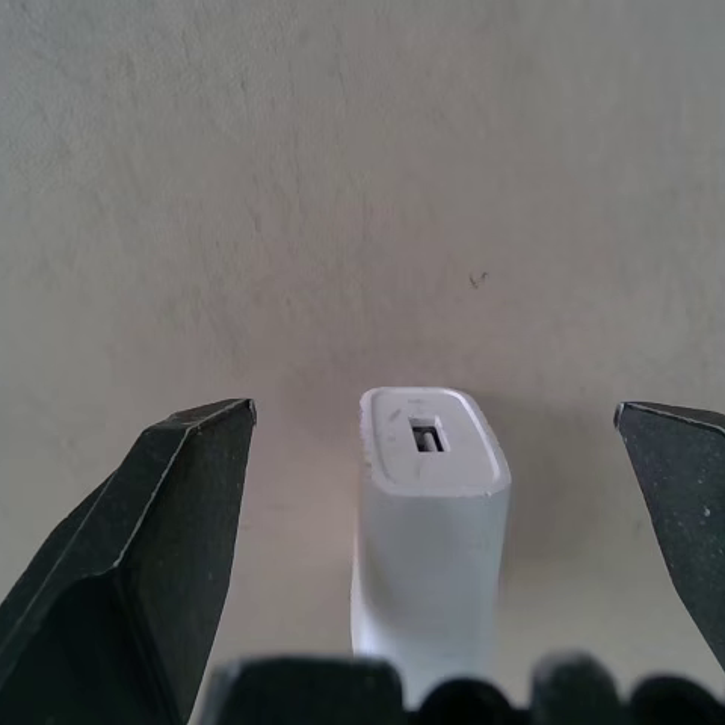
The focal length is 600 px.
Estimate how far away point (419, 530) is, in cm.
8.8
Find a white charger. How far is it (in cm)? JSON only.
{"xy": [434, 499], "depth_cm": 8.7}
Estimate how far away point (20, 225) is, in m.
0.11
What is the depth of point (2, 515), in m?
0.13
